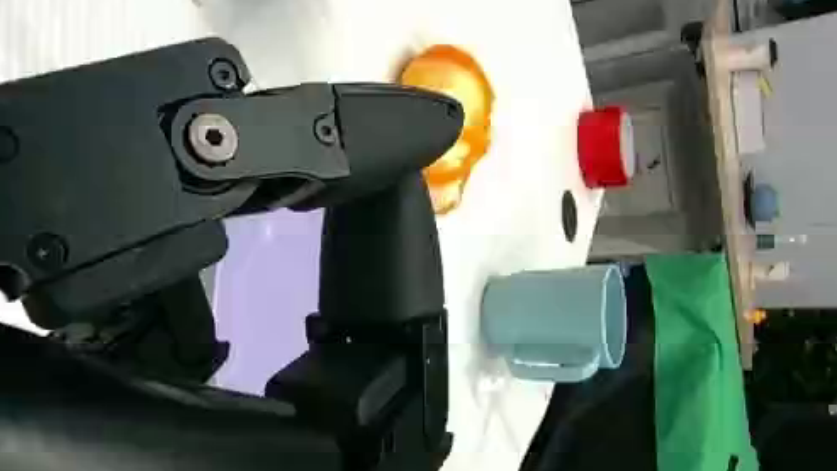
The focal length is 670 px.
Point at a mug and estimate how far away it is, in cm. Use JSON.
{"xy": [552, 320], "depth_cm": 48.1}
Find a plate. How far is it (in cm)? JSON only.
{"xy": [265, 281], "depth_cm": 30.7}
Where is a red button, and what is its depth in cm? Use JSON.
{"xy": [603, 143], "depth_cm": 76.0}
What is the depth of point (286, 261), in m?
0.319
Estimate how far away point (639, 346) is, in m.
1.081
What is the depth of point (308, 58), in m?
0.340
